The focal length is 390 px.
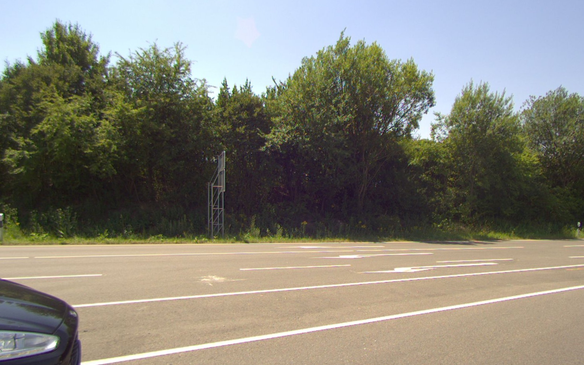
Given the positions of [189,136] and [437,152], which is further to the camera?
[437,152]

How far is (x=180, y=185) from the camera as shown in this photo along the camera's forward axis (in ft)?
74.3

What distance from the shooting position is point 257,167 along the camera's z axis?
22.1 m

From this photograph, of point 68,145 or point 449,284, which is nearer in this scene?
point 449,284

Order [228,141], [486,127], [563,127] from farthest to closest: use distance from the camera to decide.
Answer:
[563,127] → [486,127] → [228,141]

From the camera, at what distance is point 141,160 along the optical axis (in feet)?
66.6

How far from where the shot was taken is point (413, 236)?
2071 cm

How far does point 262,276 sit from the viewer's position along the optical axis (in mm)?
8376

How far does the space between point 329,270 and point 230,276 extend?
234 centimetres

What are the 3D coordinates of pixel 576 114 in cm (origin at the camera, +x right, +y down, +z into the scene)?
(2323, -535, 3147)

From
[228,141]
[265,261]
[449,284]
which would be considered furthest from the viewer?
[228,141]

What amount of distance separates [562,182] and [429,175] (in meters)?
14.1

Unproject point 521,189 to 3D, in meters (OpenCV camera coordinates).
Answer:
(19.02, 0.56, 31.70)

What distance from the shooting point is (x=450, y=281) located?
7.92 meters

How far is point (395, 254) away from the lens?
1236cm

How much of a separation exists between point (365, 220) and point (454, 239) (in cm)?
651

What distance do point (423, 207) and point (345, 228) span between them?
326 inches

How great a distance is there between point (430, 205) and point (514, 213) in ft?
30.2

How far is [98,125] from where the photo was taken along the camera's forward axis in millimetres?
20902

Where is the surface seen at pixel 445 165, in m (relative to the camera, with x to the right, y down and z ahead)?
(11.21, -1.18, 28.09)

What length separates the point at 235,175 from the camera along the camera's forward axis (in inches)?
908

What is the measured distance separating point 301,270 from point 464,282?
3.53m

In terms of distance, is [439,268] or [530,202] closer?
[439,268]
